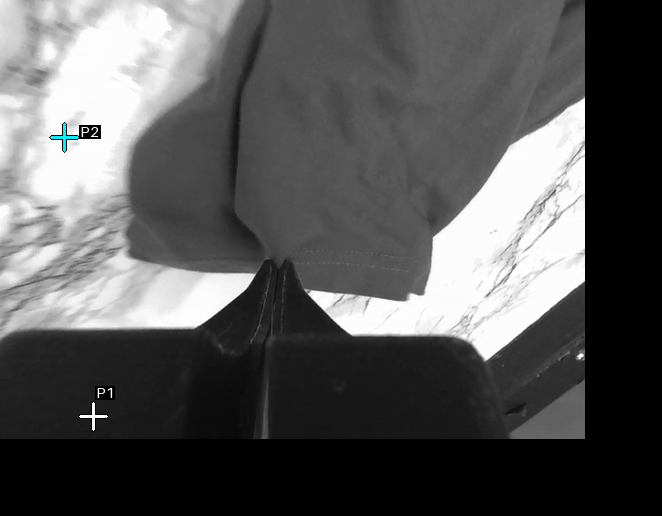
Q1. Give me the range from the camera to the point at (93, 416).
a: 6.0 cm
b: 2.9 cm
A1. b

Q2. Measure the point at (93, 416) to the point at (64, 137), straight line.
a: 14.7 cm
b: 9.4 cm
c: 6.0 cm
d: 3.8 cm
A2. a

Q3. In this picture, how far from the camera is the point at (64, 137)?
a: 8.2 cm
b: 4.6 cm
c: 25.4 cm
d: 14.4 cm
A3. d

